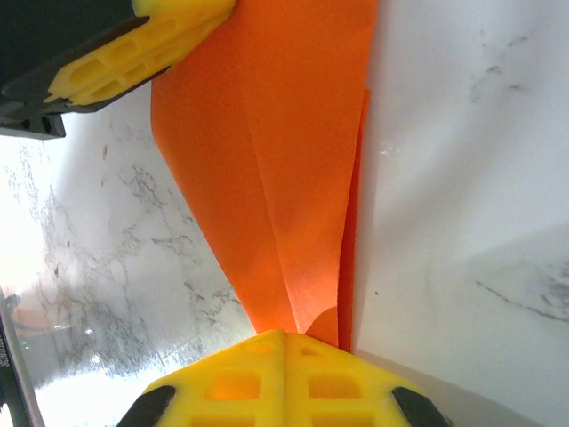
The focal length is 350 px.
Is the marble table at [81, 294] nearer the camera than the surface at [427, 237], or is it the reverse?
The surface at [427, 237].
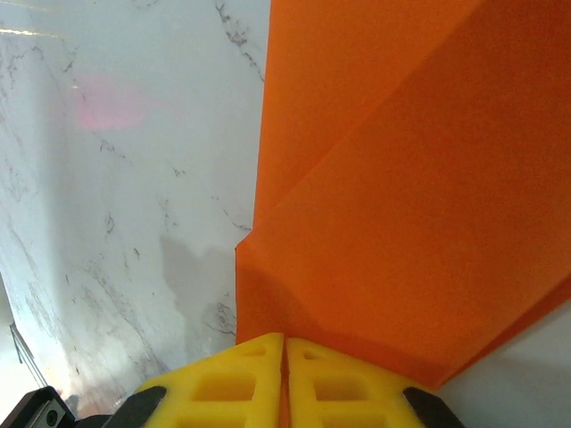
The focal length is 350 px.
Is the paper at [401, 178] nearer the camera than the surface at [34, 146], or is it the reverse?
The paper at [401, 178].
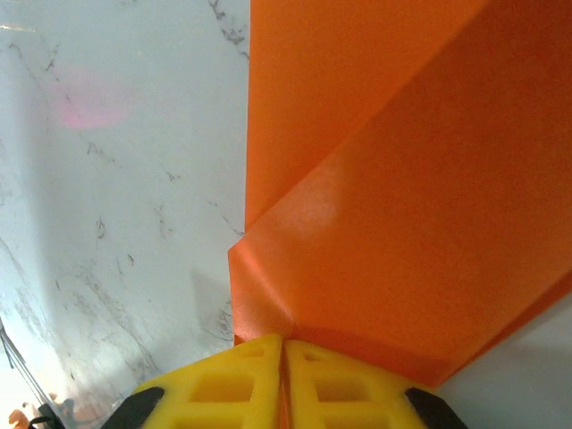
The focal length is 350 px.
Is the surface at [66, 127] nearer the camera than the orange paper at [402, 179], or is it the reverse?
The orange paper at [402, 179].
